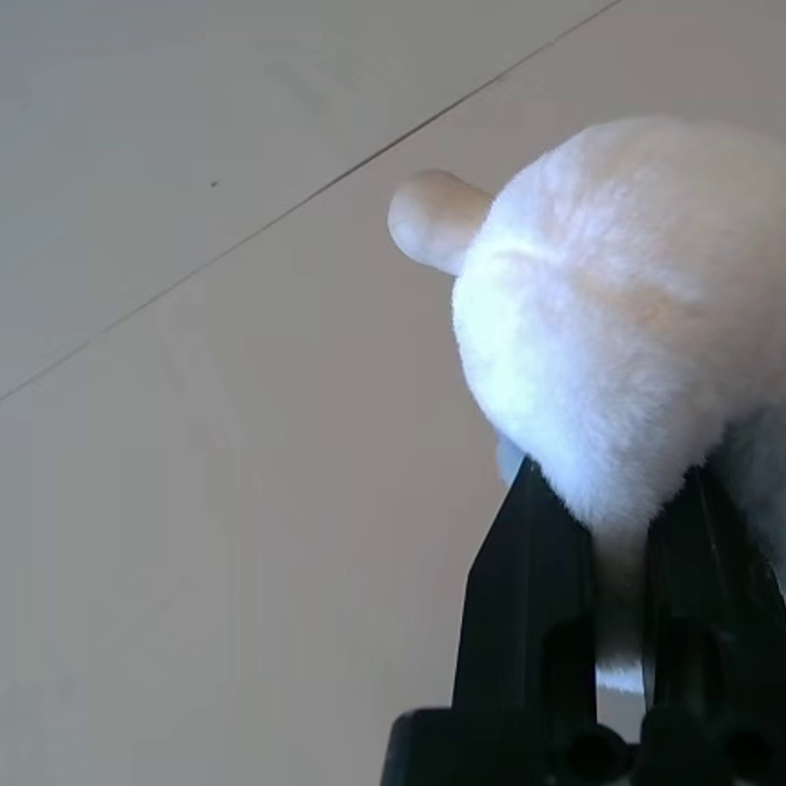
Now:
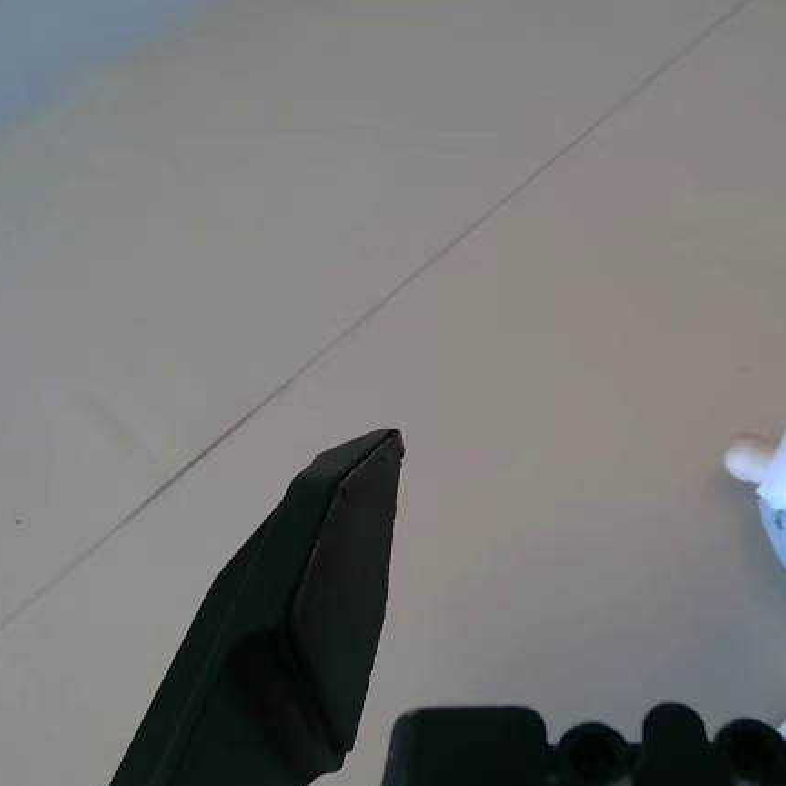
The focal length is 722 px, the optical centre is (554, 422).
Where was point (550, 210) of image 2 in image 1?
out of view
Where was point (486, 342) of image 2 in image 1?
[757, 65]
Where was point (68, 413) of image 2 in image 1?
[290, 109]
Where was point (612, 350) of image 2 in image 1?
out of view
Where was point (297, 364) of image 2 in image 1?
[531, 76]
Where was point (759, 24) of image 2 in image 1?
out of view
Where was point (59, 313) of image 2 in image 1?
[286, 18]
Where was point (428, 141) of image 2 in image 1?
out of view
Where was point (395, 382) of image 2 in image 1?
[642, 100]
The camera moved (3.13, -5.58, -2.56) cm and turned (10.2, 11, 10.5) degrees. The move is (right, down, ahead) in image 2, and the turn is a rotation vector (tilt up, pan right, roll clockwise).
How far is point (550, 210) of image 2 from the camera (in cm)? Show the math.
In image 1: out of view, so can't triangulate
Depth ≈ 38.0 cm
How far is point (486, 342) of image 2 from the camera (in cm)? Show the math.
In image 1: (757, 65)
Lens distortion: small
Corrected for the turn = (757, 65) rotated by (-10.2, -11, -10.5) degrees = (555, 204)
Disparity in y = 204 - 342 = -138 px
Pixels from centre = 204 - 422 = -218 px
Depth = (focal length · move down - pixels from centre · move ahead) / disparity = (722 · (-5.58) - (-218) · (-2.56)) / (-138) = (-4028.76 - 558.08) / (-138) = -4586.84 / (-138) = 33.2 cm
